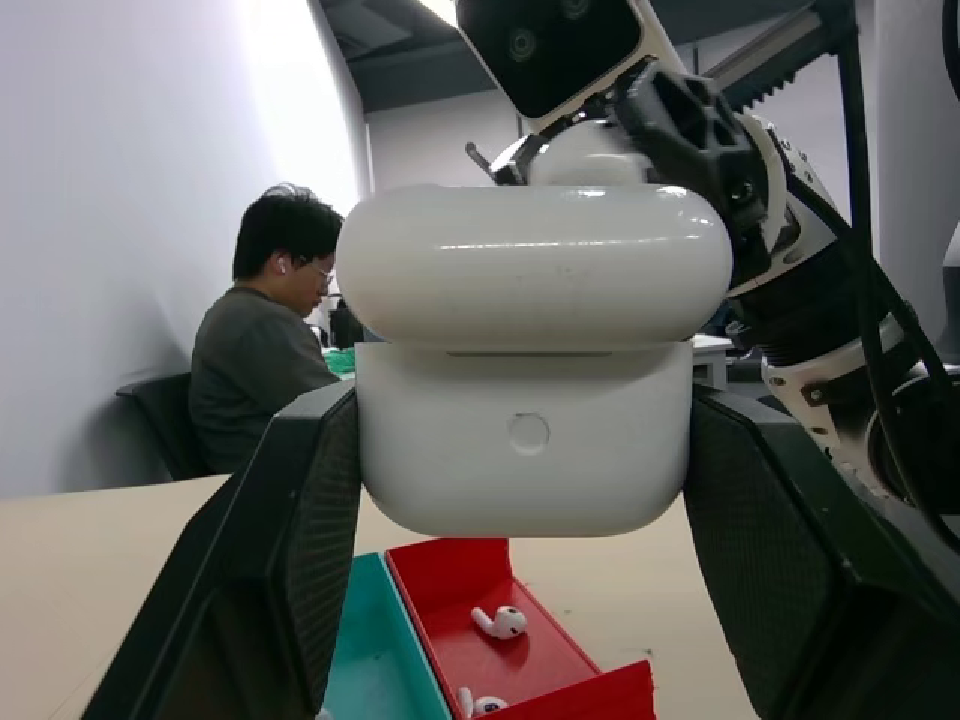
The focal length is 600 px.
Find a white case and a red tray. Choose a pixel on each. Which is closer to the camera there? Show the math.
White case: at (525, 362), depth ≈ 8.6 cm
Red tray: at (495, 621), depth ≈ 29.3 cm
Depths: 8.6 < 29.3
Closer: white case
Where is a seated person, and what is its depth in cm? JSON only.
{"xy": [263, 362], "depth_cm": 93.2}
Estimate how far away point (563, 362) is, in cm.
8.5
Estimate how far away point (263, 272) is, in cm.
105.8
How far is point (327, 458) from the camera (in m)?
0.07
